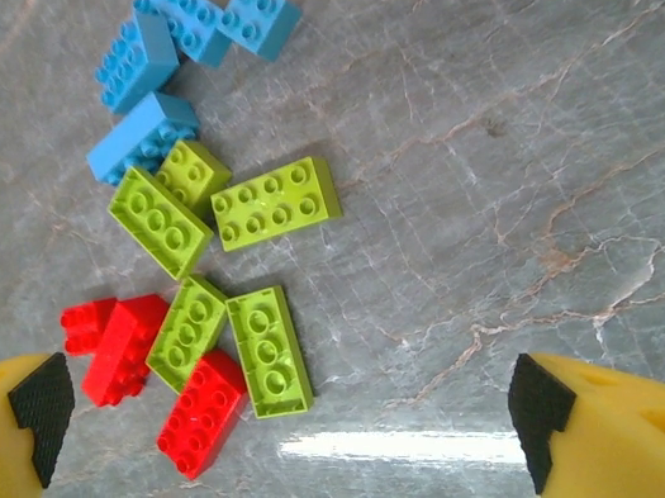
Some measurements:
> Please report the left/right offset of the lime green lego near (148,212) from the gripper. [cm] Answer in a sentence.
The TCP must translate sideways to align with the lime green lego near (148,212), by 7.7cm left.
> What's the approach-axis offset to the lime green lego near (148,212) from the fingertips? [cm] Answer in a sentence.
Projected onto the approach axis, the distance from the fingertips to the lime green lego near (148,212) comes to 17.2cm.
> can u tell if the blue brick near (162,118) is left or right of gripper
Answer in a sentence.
Horizontally, the blue brick near (162,118) is offset from the gripper to the left.
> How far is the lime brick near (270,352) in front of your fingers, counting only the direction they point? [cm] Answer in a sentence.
The approach depth from the fingertips to the lime brick near (270,352) is about 13.0cm.
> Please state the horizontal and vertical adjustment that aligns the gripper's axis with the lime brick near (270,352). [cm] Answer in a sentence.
The in-plane displacement from the gripper axis to the lime brick near (270,352) amounts to 1.0cm left and 12.1cm down.
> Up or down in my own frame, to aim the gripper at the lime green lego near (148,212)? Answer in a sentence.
To aim directly at the lime green lego near (148,212), the end effector must shift, in its own frame, down.
